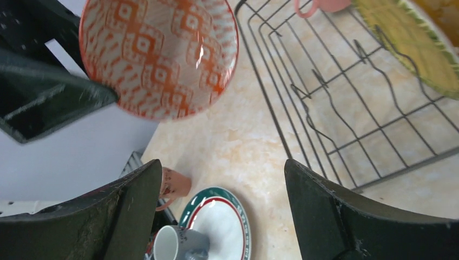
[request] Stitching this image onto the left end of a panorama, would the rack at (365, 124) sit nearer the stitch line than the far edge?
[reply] Yes.
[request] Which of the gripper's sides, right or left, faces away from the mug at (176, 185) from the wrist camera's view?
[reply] Right.
